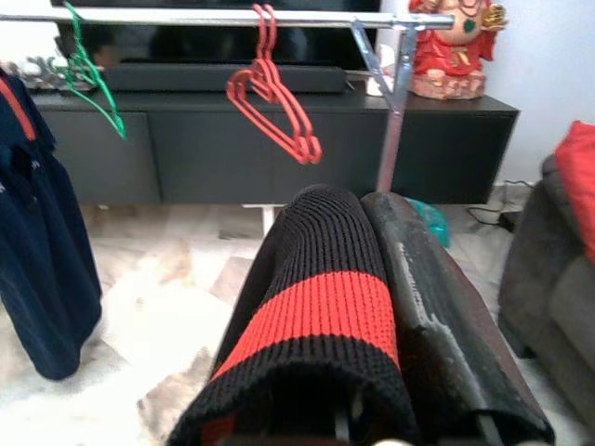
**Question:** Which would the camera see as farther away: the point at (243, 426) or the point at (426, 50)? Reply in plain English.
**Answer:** Between the point at (243, 426) and the point at (426, 50), the object deeper in the scene is the point at (426, 50).

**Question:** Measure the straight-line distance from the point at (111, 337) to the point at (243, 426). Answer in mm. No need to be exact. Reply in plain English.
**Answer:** A straight line from the point at (111, 337) to the point at (243, 426) would be 1162 millimetres long.

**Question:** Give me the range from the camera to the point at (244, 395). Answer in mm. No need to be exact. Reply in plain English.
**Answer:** The z-distance from the camera to the point at (244, 395) is 62 millimetres.

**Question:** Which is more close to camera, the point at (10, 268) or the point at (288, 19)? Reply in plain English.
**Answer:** Weighing the point at (10, 268) against the point at (288, 19) for camera distance, the nearer is the point at (288, 19).

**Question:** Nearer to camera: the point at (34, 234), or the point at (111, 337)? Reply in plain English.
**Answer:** Looking at the point at (34, 234) and the point at (111, 337), what sits nearer the lens is the point at (34, 234).

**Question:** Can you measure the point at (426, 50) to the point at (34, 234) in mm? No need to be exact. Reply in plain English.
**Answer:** The point at (426, 50) and the point at (34, 234) are 1234 millimetres apart.

